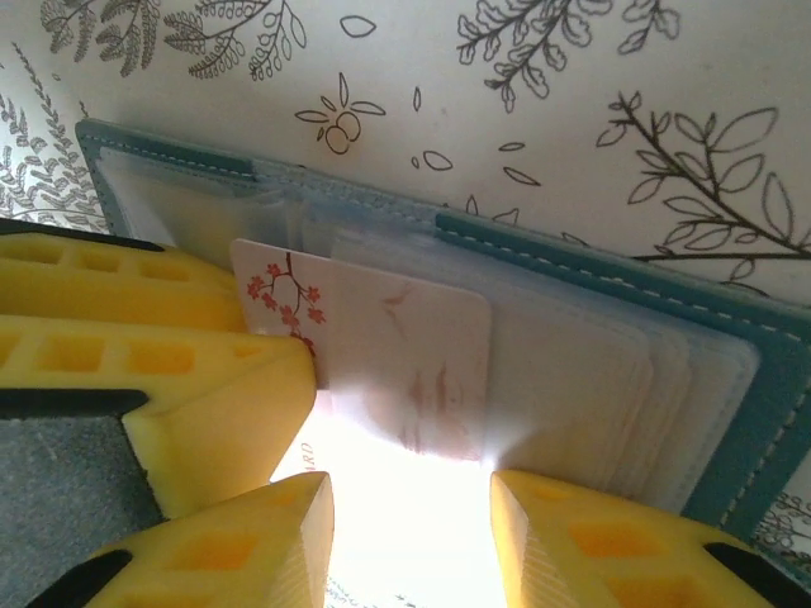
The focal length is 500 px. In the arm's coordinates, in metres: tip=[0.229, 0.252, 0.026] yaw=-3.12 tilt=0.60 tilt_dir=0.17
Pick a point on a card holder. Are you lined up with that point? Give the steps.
Card holder: at (719, 360)
Where the gripper would land if it went straight down: (441, 459)
Gap right in the picture: about 0.040 m
Gap up in the picture: about 0.036 m
Picture right, in the arm's axes = (cos(yaw), sin(yaw)) = (cos(-3.12), sin(-3.12)) = (-1.000, -0.022)
Picture up, in the arm's axes = (-sin(yaw), cos(yaw)) = (0.022, -1.000)
Move = gap right * picture right + gap up * picture up = 0.040 * (-1.000, -0.022) + 0.036 * (0.022, -1.000) = (-0.039, -0.037) m
Target = tip + move = (0.229, 0.252) + (-0.039, -0.037) = (0.190, 0.215) m
Distance to move = sqrt((-0.039)^2 + (-0.037)^2) = 0.054 m
Lined up (within 0.02 m)? 0.054 >= 0.02, so no
